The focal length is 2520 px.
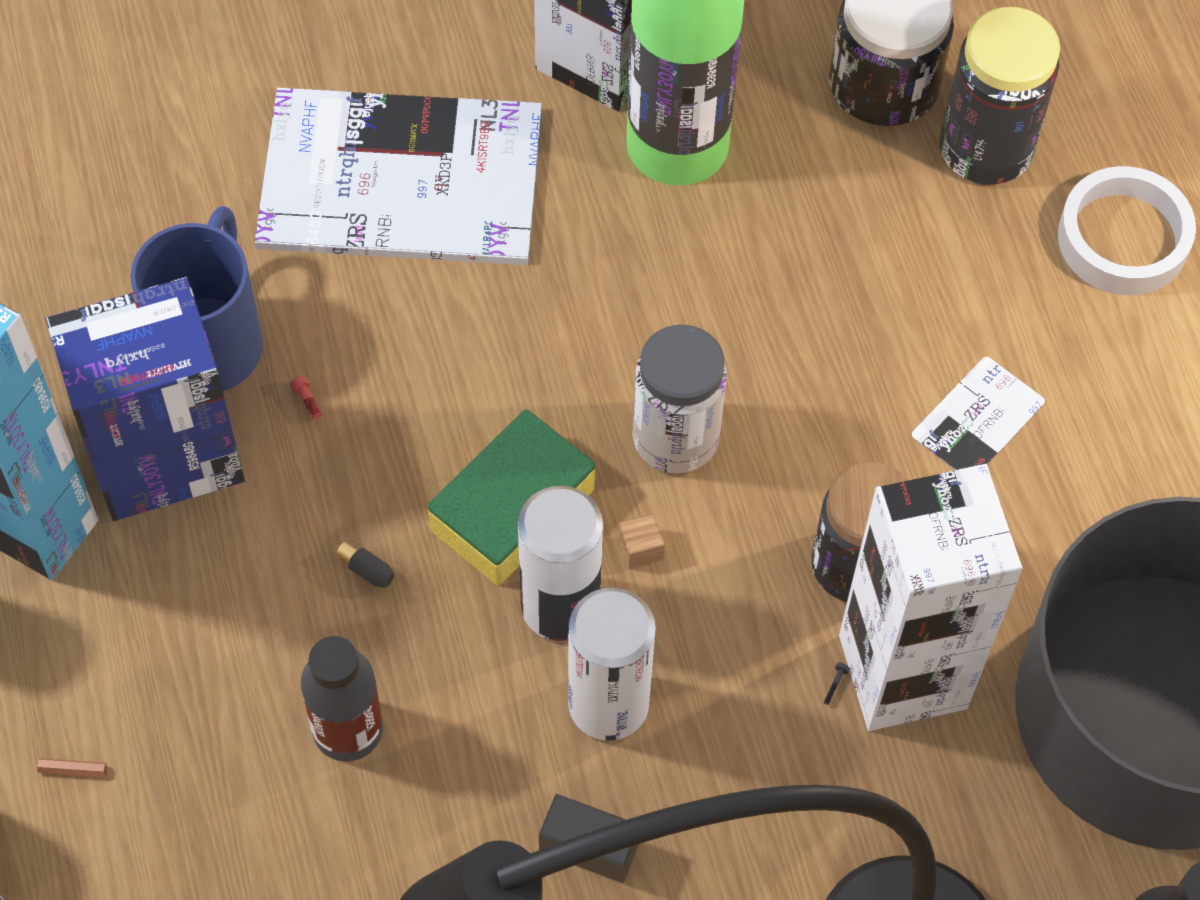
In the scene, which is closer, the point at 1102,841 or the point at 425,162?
the point at 1102,841

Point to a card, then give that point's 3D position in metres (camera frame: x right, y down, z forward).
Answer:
[978, 416], at (0.265, -0.023, 1.763)

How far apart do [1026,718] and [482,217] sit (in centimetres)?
53.3

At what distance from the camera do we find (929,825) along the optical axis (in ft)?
5.33

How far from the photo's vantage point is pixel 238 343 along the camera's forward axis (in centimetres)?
172.6

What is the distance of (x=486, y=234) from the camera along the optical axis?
1815 millimetres

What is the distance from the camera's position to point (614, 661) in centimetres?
153.2

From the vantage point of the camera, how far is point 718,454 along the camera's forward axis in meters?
1.75

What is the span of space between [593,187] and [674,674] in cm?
38.7

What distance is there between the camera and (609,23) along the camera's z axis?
178.8cm

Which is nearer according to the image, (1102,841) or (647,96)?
(1102,841)

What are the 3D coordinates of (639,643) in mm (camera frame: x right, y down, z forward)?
(24, 118, 1536)

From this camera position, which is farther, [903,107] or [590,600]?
[903,107]

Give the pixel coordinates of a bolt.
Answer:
(306, 396)

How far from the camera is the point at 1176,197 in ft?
5.97

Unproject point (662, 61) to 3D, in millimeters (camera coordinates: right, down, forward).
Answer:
(43, -265, 1719)

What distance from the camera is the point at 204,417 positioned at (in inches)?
64.44

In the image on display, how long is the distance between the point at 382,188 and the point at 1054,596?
56.8 centimetres

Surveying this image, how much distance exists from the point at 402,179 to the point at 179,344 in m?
0.30
